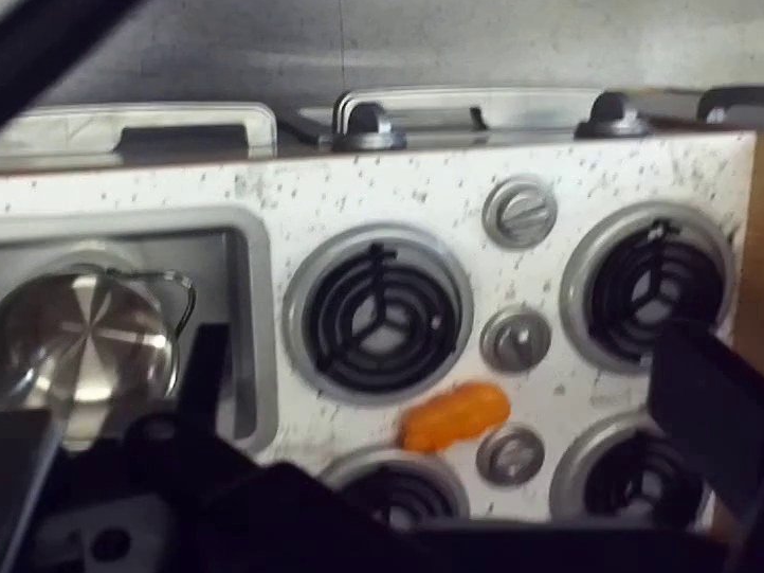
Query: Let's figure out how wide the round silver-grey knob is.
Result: Just about 52 millimetres.
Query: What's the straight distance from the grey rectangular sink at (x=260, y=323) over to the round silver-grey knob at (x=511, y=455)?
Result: Estimated: 218 millimetres.
